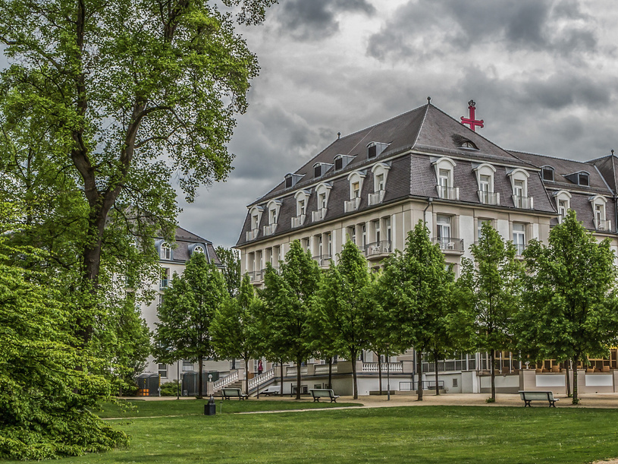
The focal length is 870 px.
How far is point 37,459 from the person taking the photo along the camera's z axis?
755 inches

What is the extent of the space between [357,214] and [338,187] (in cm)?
453

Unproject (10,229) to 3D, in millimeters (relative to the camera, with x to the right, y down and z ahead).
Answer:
(-7205, -80, 22159)

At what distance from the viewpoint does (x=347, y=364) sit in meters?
52.7

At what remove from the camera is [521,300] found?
3795 centimetres

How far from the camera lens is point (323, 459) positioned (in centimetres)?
1885

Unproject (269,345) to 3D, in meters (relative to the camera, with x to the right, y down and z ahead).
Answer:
(-2.10, 6.23, 49.03)

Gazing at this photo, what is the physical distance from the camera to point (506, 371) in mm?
51461

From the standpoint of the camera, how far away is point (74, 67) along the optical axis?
82.5 feet

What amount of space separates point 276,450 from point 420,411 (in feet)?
48.4

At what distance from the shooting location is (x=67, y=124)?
79.2 ft

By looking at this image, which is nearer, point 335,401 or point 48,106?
point 48,106

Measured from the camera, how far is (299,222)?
68502 millimetres

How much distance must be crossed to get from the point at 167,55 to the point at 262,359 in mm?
42148

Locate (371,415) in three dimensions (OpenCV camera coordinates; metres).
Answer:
(2.39, 6.92, 33.11)

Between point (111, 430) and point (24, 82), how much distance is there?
32.9 feet

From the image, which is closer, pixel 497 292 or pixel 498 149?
pixel 497 292

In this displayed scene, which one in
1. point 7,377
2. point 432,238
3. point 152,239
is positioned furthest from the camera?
point 432,238

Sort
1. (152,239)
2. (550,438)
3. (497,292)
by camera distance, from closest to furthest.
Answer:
1. (550,438)
2. (152,239)
3. (497,292)

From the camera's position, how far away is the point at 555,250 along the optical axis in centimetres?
3737

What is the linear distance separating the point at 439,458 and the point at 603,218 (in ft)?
165

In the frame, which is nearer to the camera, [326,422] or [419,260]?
[326,422]

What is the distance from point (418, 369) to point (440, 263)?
556 cm
